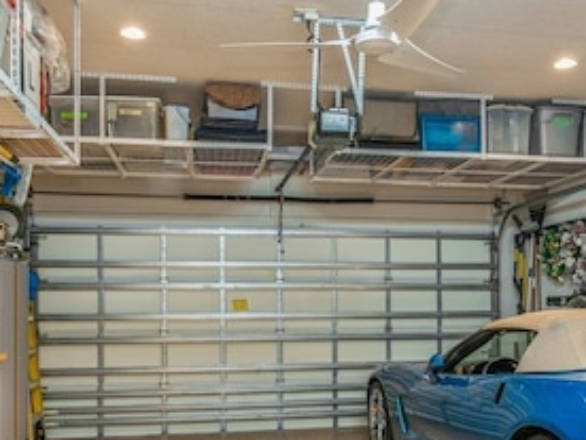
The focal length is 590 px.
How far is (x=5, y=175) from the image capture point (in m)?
4.82

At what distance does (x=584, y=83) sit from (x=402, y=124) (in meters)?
1.53

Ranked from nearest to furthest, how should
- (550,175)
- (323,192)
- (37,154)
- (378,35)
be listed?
(378,35)
(37,154)
(550,175)
(323,192)

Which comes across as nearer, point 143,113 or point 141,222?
point 143,113

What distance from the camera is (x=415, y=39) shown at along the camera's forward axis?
4.06m

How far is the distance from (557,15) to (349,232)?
3.40 metres

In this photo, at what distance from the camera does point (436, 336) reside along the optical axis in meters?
6.66

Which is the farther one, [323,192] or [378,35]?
[323,192]

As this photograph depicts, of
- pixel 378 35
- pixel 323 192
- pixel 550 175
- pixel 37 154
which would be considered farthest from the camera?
pixel 323 192

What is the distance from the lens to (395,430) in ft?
14.9

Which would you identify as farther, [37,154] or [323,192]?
[323,192]

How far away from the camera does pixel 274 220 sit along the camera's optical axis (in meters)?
6.58

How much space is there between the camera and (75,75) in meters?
4.08

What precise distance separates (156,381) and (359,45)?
173 inches

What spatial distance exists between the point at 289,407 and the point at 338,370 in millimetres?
671

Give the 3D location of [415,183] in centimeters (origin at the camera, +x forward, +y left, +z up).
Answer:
(613, -127, 34)

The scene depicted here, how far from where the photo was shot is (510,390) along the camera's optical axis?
284 centimetres

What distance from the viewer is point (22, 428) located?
4.98m

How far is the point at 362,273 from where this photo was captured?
665 centimetres

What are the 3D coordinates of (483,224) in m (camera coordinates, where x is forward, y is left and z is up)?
(6.95, -2.27, -0.08)

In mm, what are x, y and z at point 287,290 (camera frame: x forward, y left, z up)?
(6480, 42, -796)

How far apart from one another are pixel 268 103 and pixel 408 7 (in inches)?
84.6

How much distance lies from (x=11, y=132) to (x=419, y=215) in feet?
15.0
